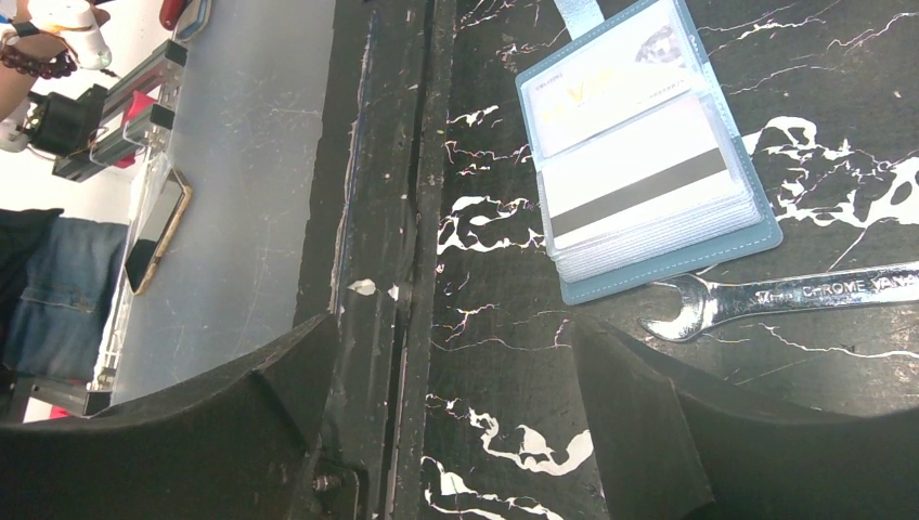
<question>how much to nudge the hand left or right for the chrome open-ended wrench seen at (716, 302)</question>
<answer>Right: 4.7 inches.</answer>
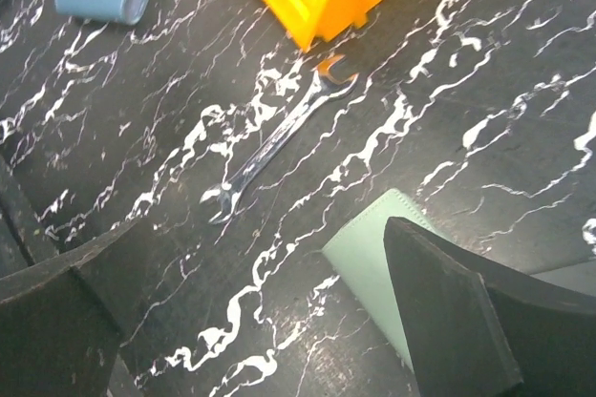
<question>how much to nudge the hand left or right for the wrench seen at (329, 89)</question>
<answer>Right: 2.1 inches.</answer>
